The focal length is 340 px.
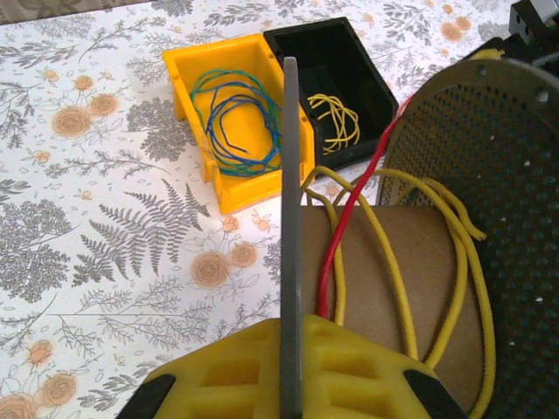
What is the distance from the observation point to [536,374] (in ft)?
0.28

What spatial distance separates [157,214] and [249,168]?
0.12 meters

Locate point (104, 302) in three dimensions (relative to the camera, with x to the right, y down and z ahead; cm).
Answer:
(-18.2, 9.5, 34.6)

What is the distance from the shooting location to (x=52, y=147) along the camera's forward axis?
0.38m

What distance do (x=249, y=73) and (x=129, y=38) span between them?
0.562ft

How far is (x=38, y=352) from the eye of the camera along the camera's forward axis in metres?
0.32

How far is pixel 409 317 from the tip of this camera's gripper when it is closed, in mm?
34

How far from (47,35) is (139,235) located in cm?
28.8

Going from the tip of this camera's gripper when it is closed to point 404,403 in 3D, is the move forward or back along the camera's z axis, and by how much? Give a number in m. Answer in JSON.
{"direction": "back", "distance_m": 0.039}

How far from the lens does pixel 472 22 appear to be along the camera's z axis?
61.4cm

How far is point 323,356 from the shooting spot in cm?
7.1

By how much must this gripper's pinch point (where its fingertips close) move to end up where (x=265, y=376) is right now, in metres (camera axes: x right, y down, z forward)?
(-0.005, -0.003, -0.030)

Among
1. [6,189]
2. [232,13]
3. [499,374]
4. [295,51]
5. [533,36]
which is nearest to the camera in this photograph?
[499,374]

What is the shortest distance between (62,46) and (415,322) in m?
0.51

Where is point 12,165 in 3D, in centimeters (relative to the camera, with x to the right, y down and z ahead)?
(-29.5, -4.9, 36.8)

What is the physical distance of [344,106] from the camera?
482 mm

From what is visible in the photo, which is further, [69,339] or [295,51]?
[295,51]

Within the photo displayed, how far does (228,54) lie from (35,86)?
0.766ft

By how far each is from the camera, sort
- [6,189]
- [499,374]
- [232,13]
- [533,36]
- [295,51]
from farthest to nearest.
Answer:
[232,13] → [295,51] → [6,189] → [533,36] → [499,374]

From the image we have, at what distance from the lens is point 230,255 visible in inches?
15.30

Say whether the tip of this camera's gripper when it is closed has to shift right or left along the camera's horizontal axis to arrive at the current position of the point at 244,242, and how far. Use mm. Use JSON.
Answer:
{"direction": "left", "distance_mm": 46}

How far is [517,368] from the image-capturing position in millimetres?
90

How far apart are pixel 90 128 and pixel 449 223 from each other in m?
0.42

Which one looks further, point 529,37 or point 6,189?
point 6,189

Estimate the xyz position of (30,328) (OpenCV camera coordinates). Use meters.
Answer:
(-0.244, 0.115, 0.325)

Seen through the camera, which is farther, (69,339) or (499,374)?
(69,339)

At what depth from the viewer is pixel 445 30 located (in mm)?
591
